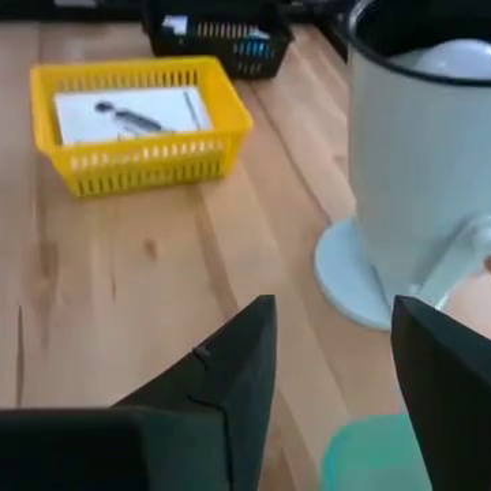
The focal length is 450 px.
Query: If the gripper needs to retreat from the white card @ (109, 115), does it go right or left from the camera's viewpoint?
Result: right
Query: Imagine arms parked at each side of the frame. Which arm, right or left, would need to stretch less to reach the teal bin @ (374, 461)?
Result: right
